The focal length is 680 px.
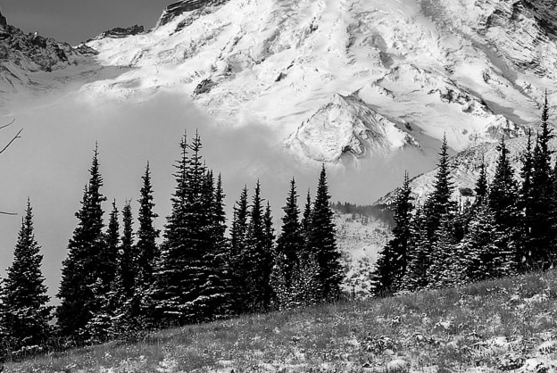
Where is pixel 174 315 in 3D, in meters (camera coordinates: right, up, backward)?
(-6.74, -8.42, -43.94)

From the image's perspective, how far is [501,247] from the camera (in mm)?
46969

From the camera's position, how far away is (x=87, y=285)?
56.3 m

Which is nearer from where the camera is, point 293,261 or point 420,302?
point 420,302

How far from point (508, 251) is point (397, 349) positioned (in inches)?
1187

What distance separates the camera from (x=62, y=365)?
77.5 ft

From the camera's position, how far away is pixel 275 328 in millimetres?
26674

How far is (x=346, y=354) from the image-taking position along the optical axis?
1874 cm

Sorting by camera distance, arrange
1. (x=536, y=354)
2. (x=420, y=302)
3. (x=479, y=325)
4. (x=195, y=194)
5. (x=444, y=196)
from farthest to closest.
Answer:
1. (x=444, y=196)
2. (x=195, y=194)
3. (x=420, y=302)
4. (x=479, y=325)
5. (x=536, y=354)

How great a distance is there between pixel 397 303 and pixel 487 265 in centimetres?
1955

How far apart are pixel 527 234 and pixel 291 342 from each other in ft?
128

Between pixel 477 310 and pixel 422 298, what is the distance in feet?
14.8

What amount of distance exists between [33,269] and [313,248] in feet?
87.2

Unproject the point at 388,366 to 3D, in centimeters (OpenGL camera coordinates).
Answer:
(271, -442, -1642)

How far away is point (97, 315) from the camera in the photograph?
45.4m

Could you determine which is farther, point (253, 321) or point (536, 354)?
point (253, 321)

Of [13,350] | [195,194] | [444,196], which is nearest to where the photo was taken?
[13,350]

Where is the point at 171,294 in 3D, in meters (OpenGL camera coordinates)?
(-6.93, -7.10, -44.10)

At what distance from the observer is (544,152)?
60.9 m

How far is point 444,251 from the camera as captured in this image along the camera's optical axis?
4778cm

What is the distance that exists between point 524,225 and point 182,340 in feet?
123

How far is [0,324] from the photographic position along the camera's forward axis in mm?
41019
